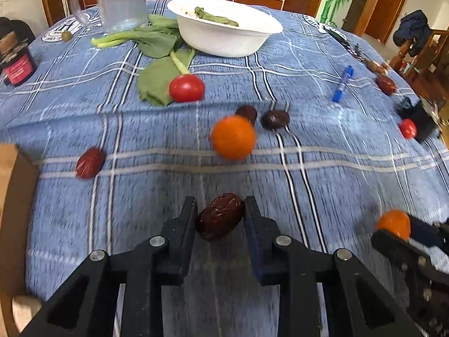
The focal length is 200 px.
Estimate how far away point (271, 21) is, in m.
0.238
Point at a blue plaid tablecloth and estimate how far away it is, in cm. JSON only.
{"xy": [336, 164], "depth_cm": 16.7}
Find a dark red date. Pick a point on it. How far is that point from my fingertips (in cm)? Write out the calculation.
Where the fingertips would meet: pixel (220, 201), depth ~ 13.1 cm
Dark red date: pixel (220, 216), depth ~ 10.8 cm
Forward = object depth - fingertip depth = 10.8 - 13.1 = -2.3 cm
Right of the fingertips ~ 0.0 cm
Down from the fingertips ~ 0.3 cm
Straight-line distance = sqrt(forward**2 + right**2 + down**2) = sqrt((-2.3)**2 + 0.0**2 + 0.3**2) = 2.3 cm
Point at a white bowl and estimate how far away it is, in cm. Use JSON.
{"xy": [226, 38], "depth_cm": 20.4}
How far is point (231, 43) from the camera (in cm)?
21.2
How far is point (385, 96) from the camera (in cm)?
25.9
